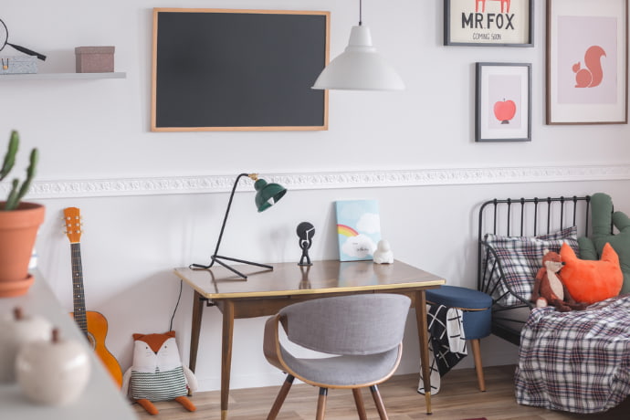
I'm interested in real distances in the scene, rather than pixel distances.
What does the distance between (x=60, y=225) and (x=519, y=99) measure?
2458 millimetres

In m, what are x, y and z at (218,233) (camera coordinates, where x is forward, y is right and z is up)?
(3.86, -0.47, -0.11)

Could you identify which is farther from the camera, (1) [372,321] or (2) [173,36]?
(2) [173,36]

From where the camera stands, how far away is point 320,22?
152 inches

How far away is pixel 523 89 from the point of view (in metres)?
4.23

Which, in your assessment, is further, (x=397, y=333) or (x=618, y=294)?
(x=618, y=294)

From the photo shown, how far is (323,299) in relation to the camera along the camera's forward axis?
2.75 metres

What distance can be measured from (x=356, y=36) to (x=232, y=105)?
899 mm

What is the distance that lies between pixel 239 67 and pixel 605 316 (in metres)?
2.08

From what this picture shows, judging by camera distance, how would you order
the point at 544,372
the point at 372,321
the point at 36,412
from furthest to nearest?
the point at 544,372, the point at 372,321, the point at 36,412

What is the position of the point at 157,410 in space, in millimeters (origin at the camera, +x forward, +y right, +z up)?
(3586, -722, -919)

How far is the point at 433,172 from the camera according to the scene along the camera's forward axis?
13.6 feet

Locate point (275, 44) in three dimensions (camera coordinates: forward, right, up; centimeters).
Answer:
(383, -19, 81)

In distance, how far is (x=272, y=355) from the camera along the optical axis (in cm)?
294

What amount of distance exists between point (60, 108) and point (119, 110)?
26cm

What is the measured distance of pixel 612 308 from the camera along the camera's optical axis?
374cm

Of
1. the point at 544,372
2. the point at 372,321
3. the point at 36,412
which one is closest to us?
the point at 36,412

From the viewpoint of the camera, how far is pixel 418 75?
4078 mm

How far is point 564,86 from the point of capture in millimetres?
4289

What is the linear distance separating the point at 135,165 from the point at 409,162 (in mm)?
1407

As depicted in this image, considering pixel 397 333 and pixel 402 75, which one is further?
pixel 402 75

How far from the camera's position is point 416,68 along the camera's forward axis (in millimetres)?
4070

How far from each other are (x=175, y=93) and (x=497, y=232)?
188cm
